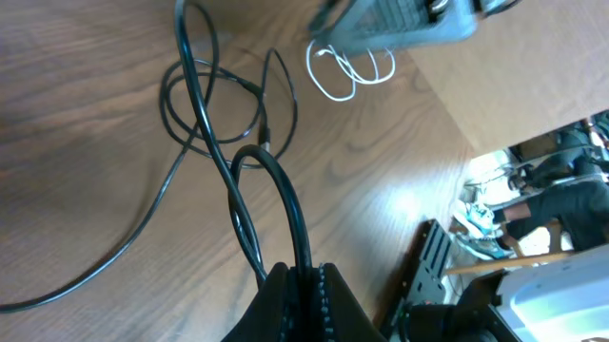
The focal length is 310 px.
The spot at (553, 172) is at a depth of 295 cm.
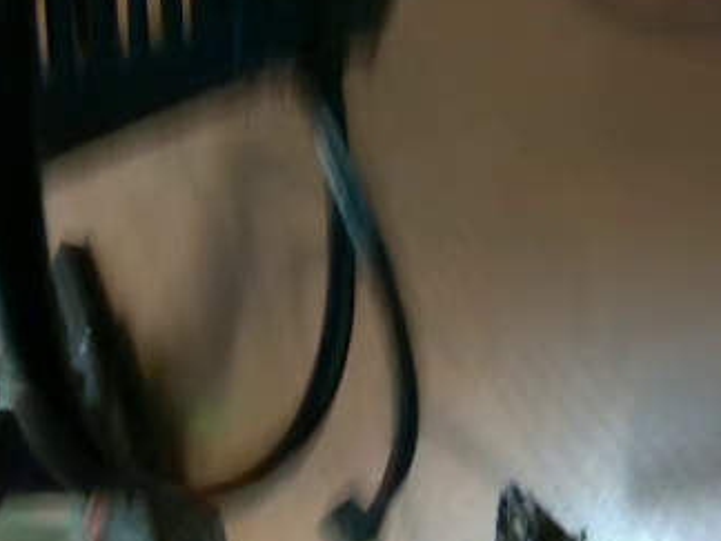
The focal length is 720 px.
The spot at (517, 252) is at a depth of 28 cm.
